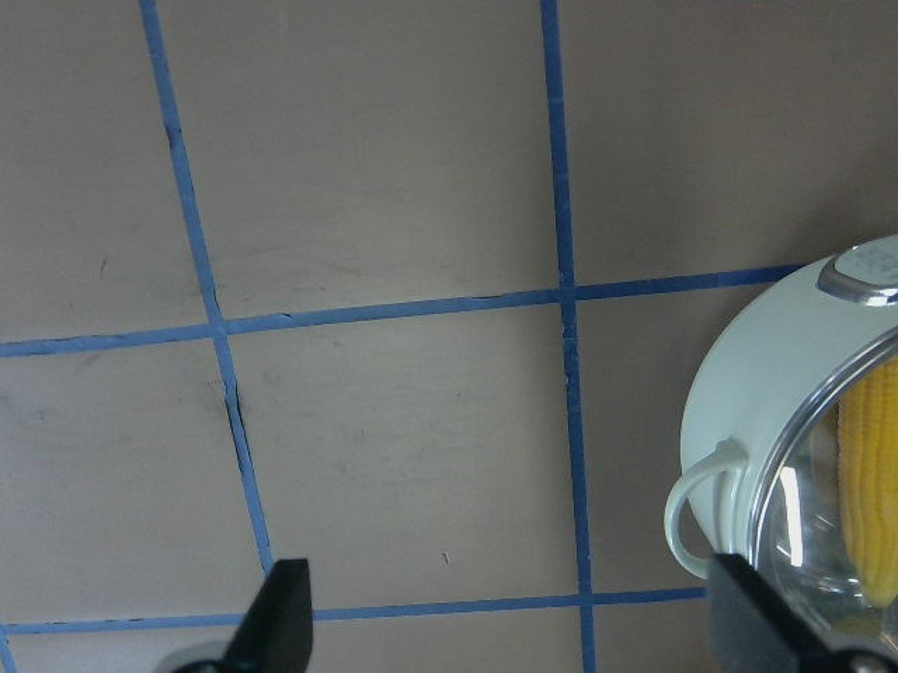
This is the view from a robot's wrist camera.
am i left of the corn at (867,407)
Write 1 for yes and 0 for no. 1
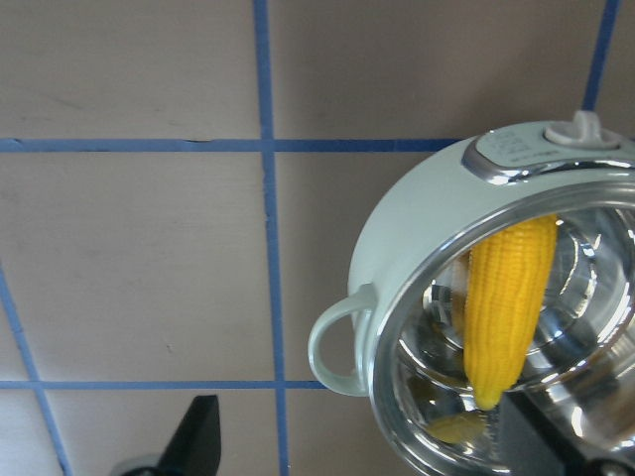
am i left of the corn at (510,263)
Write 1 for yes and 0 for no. 1
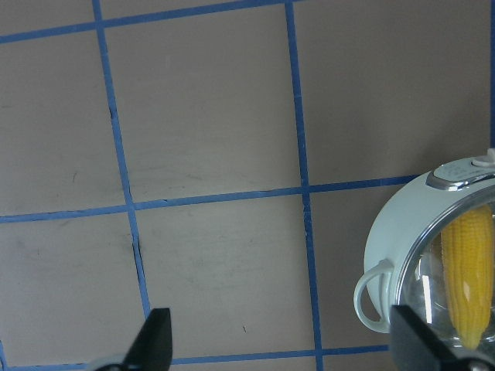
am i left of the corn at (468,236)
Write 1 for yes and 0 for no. 1
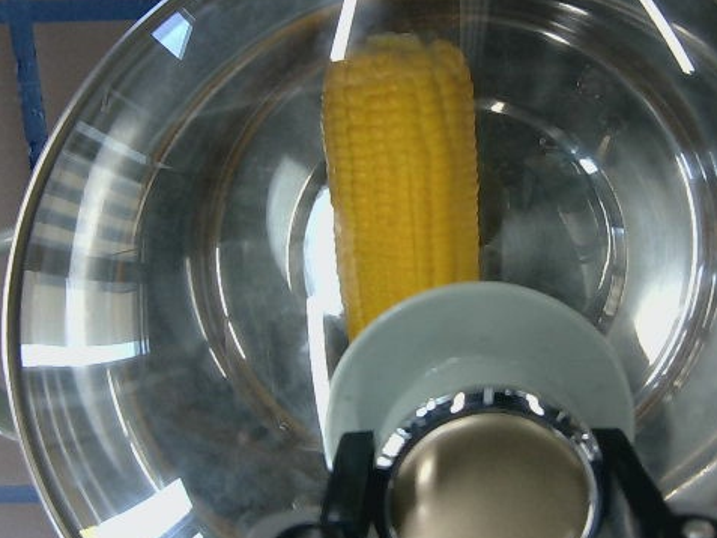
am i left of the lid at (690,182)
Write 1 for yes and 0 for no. 1
